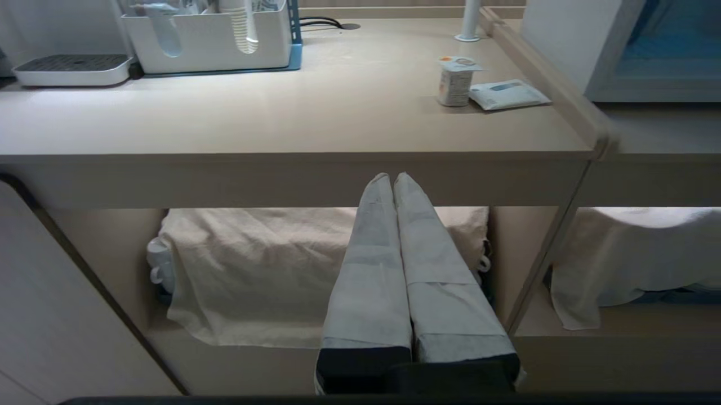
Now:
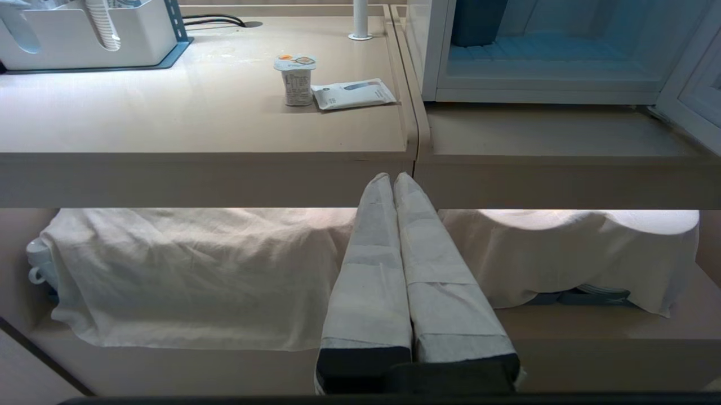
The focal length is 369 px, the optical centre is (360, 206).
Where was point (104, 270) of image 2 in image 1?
[219, 270]
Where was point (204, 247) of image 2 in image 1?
[321, 247]
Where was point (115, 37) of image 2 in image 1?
[251, 39]
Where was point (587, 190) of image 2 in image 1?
out of view
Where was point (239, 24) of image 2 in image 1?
[338, 26]
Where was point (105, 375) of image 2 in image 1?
[206, 374]
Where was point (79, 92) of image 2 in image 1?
[227, 94]
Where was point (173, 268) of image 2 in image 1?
[288, 267]
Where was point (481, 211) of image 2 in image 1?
[598, 209]
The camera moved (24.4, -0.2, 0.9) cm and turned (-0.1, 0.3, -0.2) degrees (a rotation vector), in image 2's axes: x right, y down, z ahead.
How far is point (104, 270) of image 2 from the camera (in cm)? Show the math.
In image 1: (219, 270)
Lens distortion: small
With the camera's turn undone = (219, 270) rotated by (0.1, -0.3, 0.2) degrees = (217, 269)
Disparity in x = 217 − 104 = 113 px
Pixels from centre = 217 − 360 = -143 px
Depth = (focal length × move right − pixels from centre × move ahead) / disparity = (369 × 24.4 − (-143) × 0.9) / 113 = (9003.6 − (-128.7)) / 113 = 9132.3 / 113 = 80.8 cm
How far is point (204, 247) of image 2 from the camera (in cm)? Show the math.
In image 1: (321, 247)
Lens distortion: small
With the camera's turn undone = (321, 247) rotated by (0.1, -0.3, 0.2) degrees = (319, 246)
Disparity in x = 319 − 204 = 115 px
Pixels from centre = 319 − 360 = -41 px
Depth = (focal length × move right − pixels from centre × move ahead) / disparity = (369 × 24.4 − (-41) × 0.9) / 115 = (9003.6 − (-36.9)) / 115 = 9040.5 / 115 = 78.6 cm
